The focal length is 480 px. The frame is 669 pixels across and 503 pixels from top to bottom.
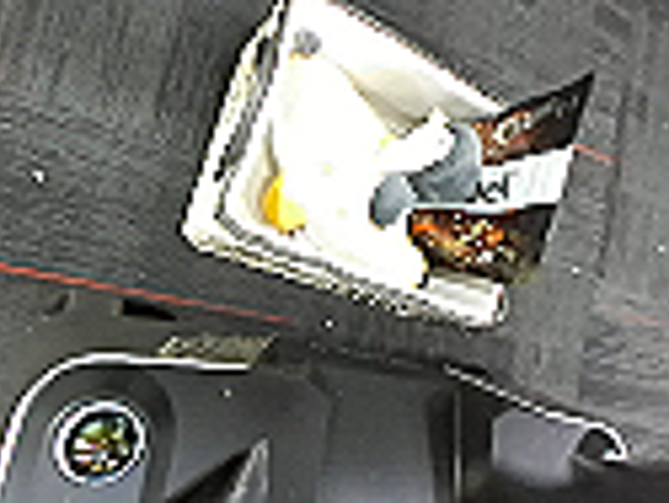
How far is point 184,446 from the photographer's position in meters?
0.345

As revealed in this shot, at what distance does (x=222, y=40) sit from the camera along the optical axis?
64.5 cm

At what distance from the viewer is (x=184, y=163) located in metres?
0.618

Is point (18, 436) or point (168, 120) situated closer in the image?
point (18, 436)

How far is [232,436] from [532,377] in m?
0.702

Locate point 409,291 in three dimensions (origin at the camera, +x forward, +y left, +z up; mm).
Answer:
(564, -88, -47)

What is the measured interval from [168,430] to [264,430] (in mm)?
75

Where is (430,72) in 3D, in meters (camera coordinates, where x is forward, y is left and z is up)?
(0.594, -0.118, 0.219)

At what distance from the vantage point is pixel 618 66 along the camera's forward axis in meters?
1.029

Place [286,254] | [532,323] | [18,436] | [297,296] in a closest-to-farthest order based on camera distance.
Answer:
1. [18,436]
2. [286,254]
3. [297,296]
4. [532,323]

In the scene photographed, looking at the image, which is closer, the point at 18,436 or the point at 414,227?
the point at 18,436

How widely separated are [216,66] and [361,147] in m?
0.240

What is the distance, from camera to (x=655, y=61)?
1.089 meters

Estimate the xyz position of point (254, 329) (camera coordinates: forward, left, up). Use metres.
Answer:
(0.657, 0.111, -0.107)

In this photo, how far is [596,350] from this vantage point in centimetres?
97.3

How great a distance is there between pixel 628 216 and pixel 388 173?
2.473ft

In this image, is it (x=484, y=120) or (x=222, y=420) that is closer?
(x=222, y=420)

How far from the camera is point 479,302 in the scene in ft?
2.089

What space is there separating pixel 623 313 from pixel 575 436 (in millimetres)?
588

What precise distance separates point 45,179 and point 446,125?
0.459 metres

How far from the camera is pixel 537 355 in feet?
2.951

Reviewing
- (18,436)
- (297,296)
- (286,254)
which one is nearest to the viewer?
(18,436)

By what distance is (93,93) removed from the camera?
1.872 ft
